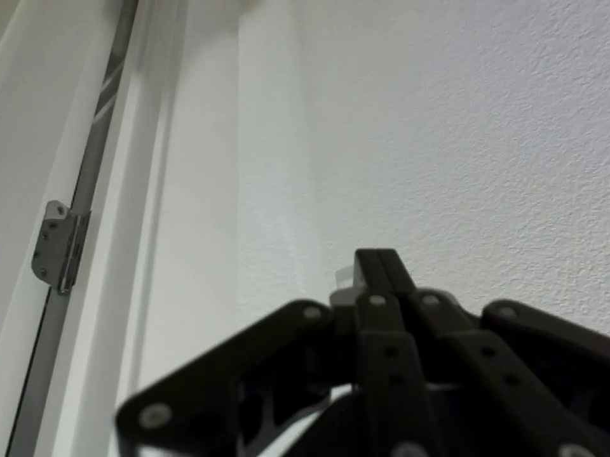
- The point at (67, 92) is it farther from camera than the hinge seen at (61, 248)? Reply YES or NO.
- YES.
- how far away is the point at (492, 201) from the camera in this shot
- About 43.0 cm.
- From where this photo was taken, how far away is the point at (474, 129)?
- I'd estimate 47.5 cm.
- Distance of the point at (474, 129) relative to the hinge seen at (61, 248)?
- Approximately 42.4 cm.
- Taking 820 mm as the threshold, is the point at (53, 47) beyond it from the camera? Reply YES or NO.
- NO.
